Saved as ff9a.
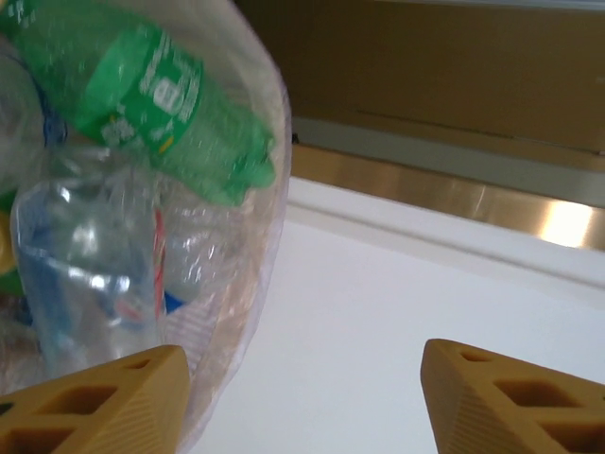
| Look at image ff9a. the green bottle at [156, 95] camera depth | 15.9 cm. |
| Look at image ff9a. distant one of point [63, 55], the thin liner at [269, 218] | The thin liner at [269, 218]. |
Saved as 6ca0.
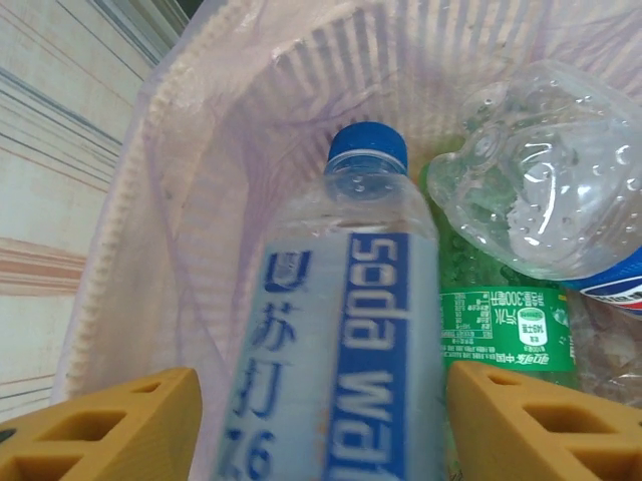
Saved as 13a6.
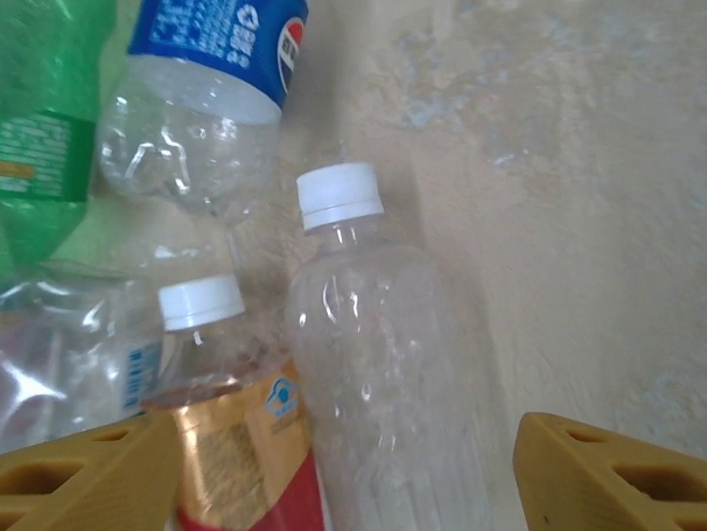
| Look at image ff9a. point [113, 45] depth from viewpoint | 14.7 cm. |
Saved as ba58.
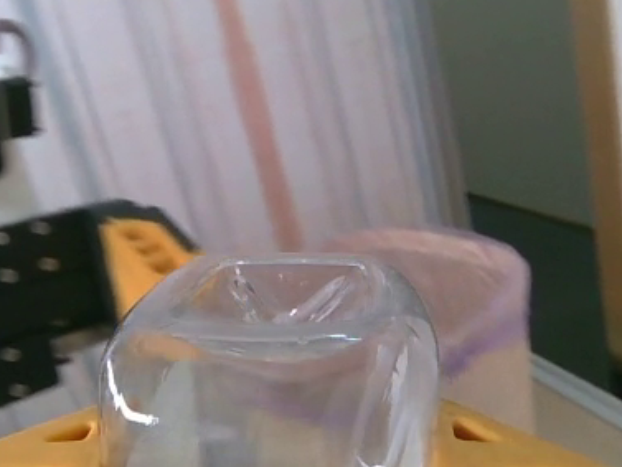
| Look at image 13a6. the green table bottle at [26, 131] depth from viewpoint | 15.1 cm. |
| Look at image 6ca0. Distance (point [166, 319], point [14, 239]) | 21.0 cm. |
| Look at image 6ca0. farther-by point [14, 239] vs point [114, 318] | 15.6 cm. |
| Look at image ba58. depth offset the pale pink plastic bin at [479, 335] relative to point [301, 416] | 44.7 cm. |
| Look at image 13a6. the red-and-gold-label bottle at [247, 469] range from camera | 15.6 cm. |
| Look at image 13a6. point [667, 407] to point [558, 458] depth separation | 15.3 cm. |
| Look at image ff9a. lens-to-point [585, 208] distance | 41.2 cm. |
